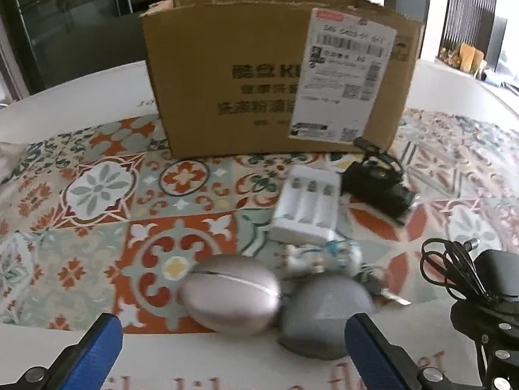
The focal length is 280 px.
(1) Need the closer of the pinkish metallic oval case at (232, 300) and the patterned cloth to the camera.
A: the pinkish metallic oval case B: the patterned cloth
Solution: A
(2) Which would the camera see as farther away: the white battery charger or the small blue-haired figurine?
A: the white battery charger B: the small blue-haired figurine
Solution: A
(3) Would a ruler show the pinkish metallic oval case at (232, 300) as wider than 3cm?
A: Yes B: No
Solution: A
(4) Between the brown cardboard box at (278, 76) and the small blue-haired figurine at (322, 254), what's the distance?
A: 14.4cm B: 3.8cm C: 28.0cm D: 7.5cm
Solution: A
(5) Tell me which of the white shipping label and the grey round case at (324, 316) is more distant from the lens.
A: the white shipping label B: the grey round case
Solution: A
